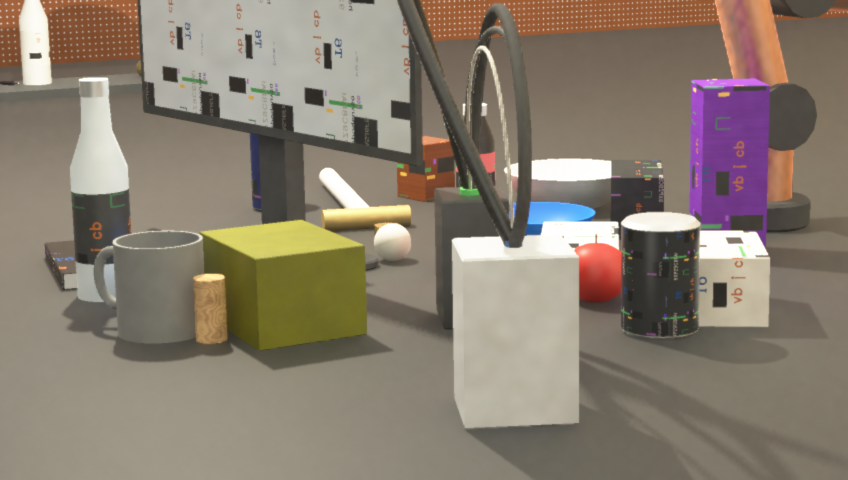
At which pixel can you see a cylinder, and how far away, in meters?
(210, 308), 1.579 meters

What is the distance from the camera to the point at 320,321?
1584 millimetres

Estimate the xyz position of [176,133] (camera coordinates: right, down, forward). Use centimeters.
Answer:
(-43.9, -18.9, 296.3)

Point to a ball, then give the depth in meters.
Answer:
[392,242], 1.900 meters

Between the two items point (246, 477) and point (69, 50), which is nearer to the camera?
point (246, 477)

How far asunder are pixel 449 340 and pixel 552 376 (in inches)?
10.88

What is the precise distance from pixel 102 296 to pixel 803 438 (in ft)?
2.359

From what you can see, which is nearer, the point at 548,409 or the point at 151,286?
the point at 548,409

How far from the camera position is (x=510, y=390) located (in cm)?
131.8

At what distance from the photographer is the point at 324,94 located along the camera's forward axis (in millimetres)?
1786

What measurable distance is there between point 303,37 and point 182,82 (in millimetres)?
278

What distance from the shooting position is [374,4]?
1.691 metres

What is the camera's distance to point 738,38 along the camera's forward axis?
2006 millimetres

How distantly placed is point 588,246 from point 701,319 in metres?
0.152

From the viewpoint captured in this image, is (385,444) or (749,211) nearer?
(385,444)

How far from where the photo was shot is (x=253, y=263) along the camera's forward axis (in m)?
1.548

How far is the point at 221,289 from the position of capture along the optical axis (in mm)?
1582

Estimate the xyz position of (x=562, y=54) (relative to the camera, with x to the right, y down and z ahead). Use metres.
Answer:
(0.348, -0.466, 4.201)

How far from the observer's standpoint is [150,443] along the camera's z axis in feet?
4.282
